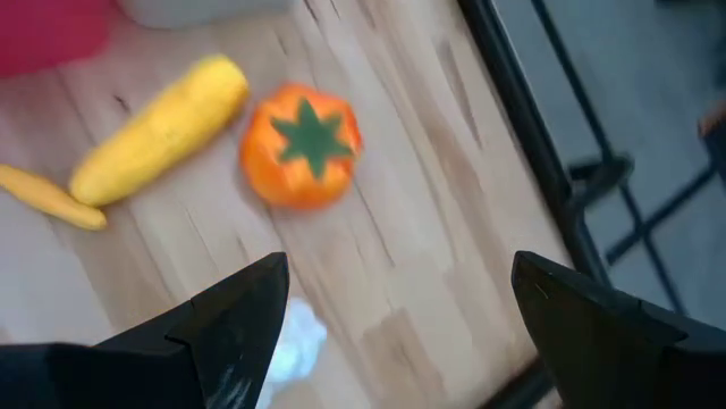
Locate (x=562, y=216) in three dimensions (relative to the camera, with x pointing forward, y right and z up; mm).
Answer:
(350, 185, -9)

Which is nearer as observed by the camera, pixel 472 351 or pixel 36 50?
pixel 36 50

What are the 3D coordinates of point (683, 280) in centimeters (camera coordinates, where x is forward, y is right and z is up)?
(173.1, 149.7, -34.4)

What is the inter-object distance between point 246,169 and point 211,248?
61 millimetres

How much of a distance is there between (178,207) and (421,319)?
0.644ft

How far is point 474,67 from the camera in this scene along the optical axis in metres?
0.35

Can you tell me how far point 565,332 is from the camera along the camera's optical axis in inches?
3.25

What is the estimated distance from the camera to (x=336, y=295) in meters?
0.27

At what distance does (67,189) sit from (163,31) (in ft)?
0.40

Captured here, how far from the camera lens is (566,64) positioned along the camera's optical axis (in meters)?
1.62

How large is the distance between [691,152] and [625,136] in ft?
1.62

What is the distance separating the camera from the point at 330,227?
27.7 cm

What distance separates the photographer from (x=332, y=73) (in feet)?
0.96

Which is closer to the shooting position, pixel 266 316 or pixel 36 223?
pixel 266 316

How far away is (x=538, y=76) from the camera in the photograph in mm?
1556

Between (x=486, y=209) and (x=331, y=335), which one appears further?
(x=486, y=209)

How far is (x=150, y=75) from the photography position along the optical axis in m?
0.24
